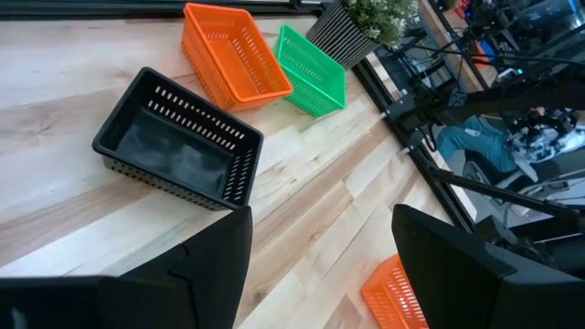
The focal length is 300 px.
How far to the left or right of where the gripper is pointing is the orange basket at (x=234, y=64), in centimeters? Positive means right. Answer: -11.1
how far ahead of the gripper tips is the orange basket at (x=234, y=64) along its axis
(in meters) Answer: 0.414
